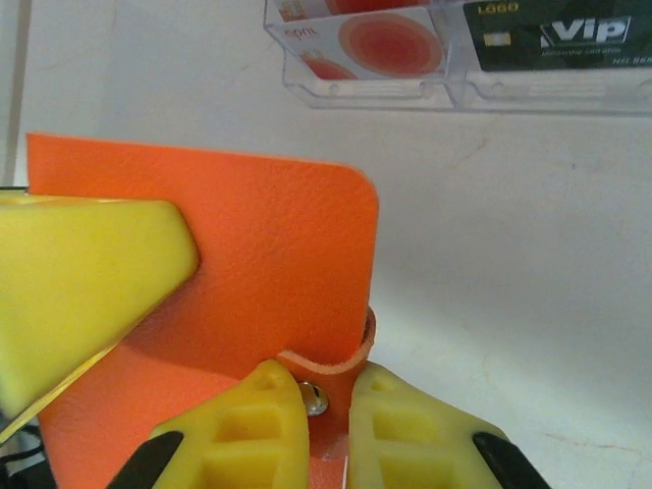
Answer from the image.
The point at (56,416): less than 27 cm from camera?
Yes
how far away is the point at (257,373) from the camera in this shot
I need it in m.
0.083 m
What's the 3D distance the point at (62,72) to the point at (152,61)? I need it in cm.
16.2 cm
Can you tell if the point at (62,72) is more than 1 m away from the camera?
No
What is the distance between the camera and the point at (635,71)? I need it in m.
0.172 m
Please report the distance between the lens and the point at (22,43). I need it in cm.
48.5 cm
